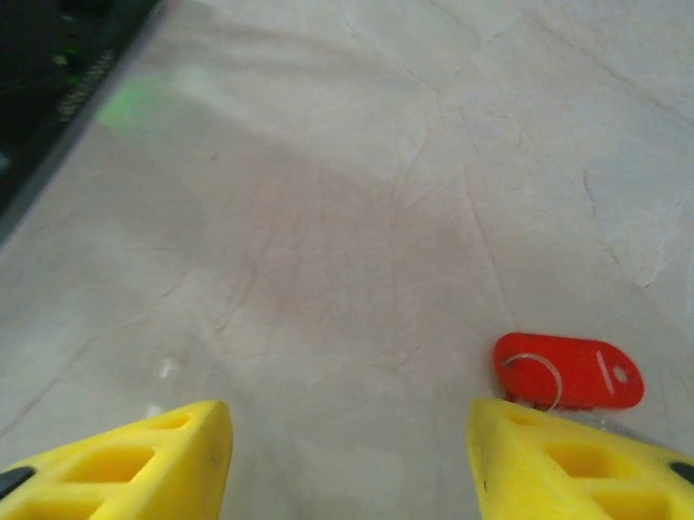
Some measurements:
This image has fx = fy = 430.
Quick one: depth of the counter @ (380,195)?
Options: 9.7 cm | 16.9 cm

16.9 cm

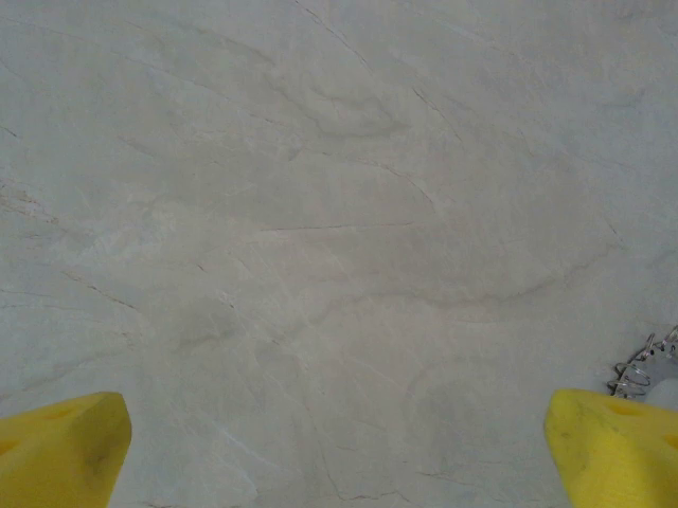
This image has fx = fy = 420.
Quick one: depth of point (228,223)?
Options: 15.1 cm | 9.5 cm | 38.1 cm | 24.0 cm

24.0 cm

